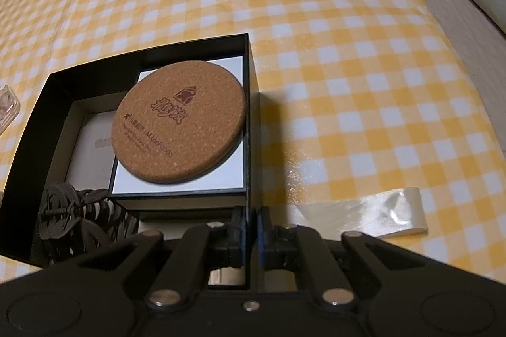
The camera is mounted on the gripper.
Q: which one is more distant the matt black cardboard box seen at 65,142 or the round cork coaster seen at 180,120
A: the matt black cardboard box
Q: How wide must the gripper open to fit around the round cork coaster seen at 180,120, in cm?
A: about 9.5 cm
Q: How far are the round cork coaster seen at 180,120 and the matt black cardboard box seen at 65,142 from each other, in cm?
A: about 14.9 cm
